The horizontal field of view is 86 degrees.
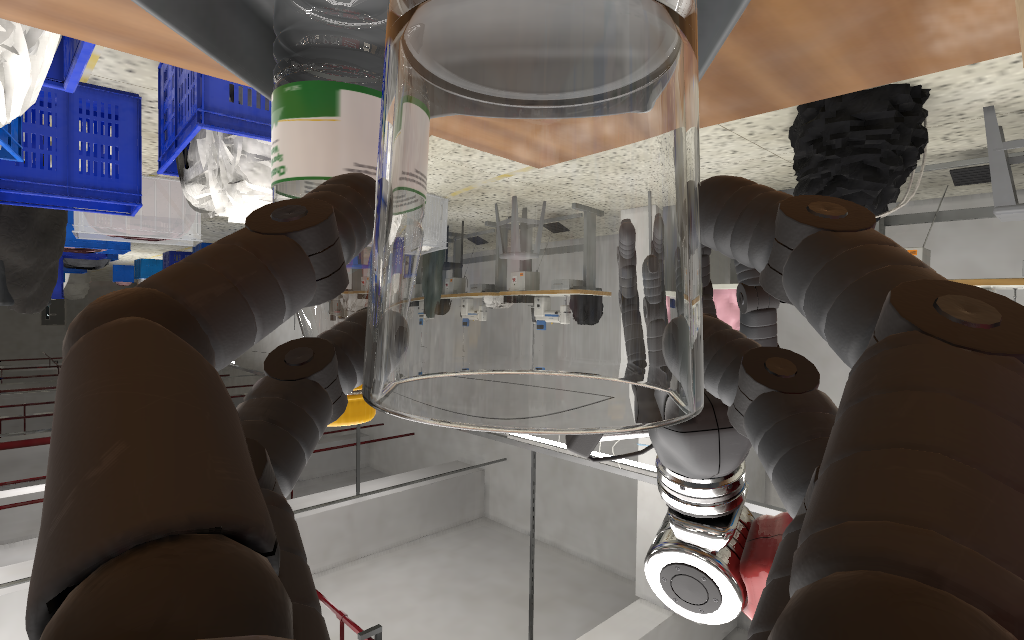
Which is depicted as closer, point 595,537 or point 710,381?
point 710,381

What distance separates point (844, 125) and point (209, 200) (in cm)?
242.9

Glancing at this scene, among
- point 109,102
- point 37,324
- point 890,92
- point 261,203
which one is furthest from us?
point 37,324

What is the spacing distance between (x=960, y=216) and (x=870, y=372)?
396.4cm

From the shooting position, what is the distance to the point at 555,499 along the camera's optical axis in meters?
7.089

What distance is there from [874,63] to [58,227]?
3499mm

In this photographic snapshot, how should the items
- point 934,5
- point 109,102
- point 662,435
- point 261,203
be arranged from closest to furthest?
point 934,5 → point 662,435 → point 261,203 → point 109,102

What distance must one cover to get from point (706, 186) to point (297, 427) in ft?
0.325

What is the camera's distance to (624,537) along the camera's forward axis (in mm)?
6328

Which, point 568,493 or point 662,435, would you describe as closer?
point 662,435

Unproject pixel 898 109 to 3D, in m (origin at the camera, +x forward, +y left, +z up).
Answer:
(2.158, -1.524, 0.830)

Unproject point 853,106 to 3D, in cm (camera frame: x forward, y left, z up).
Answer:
(220.2, -137.4, 85.9)

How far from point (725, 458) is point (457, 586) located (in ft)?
21.192

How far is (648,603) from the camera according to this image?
15.299 ft

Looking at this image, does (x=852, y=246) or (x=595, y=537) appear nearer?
(x=852, y=246)

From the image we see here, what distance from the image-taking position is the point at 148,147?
10.382 feet

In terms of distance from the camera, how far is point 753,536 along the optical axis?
388mm

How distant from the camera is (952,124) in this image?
2.578 m

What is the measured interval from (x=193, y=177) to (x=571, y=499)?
6051 mm

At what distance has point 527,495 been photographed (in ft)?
24.454

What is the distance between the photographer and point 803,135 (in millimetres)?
2306

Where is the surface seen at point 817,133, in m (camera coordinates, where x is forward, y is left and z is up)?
(2.287, -1.277, 0.779)

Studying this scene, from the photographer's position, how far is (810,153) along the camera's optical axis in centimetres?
234.4
